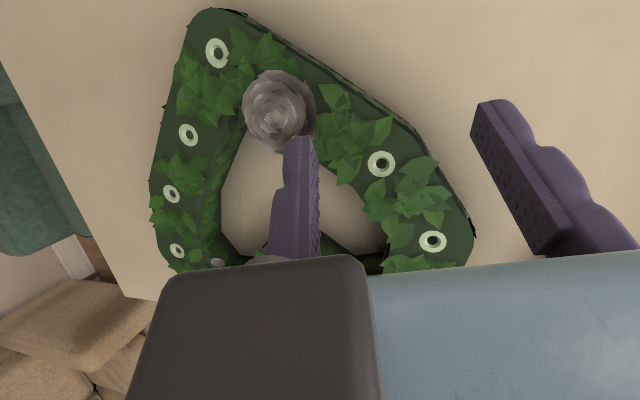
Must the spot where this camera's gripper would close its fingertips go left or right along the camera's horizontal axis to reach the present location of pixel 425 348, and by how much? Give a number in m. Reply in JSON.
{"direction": "right", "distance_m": 0.020}

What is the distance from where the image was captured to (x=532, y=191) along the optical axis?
0.249 ft

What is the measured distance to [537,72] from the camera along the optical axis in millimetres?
194

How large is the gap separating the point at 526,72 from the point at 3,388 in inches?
96.57

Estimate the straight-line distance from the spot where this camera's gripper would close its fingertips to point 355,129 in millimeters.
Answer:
96

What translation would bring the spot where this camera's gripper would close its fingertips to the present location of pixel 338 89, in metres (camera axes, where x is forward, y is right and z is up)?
(0.079, 0.015, 0.057)

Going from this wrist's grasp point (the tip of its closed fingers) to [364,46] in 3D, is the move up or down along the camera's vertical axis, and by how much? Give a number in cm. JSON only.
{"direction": "up", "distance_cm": 10.2}

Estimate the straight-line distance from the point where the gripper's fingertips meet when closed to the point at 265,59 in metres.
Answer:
0.125

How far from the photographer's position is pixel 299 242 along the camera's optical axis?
3.20 inches

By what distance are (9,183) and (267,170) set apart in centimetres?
130.0

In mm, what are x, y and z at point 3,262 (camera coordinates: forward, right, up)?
(1629, -1898, -375)

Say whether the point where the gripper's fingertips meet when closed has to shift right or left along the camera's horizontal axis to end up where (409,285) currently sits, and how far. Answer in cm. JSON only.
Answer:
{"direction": "right", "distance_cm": 2.0}

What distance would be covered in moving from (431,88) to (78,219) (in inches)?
54.63

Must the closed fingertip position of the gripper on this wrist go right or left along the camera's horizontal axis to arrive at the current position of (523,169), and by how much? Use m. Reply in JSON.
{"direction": "right", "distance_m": 0.061}

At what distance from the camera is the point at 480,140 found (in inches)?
3.99

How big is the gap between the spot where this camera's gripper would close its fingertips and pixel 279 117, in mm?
63

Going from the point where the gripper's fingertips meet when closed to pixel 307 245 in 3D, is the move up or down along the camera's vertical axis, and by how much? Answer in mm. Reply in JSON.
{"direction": "down", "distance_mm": 36}

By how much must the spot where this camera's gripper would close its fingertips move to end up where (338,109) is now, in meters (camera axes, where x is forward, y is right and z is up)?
(0.084, 0.015, 0.045)

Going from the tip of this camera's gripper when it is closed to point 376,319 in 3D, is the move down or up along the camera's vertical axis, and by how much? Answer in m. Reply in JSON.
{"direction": "down", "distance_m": 0.045}

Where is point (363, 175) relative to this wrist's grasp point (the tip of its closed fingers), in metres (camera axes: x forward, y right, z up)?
(0.101, 0.037, -0.003)
